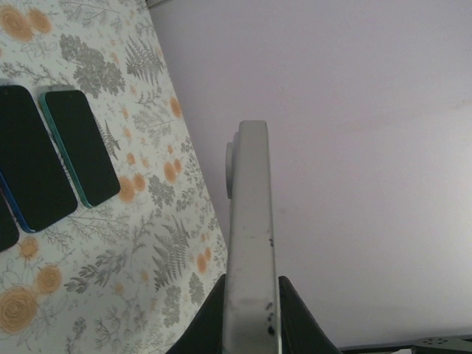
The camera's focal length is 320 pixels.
Please determine how far apart the teal case at [42, 96] and the phone at [66, 108] are. Measure in centimeters.
3.1
What's the end-to-end length of the phone at [66, 108], in centimeters?
14.4
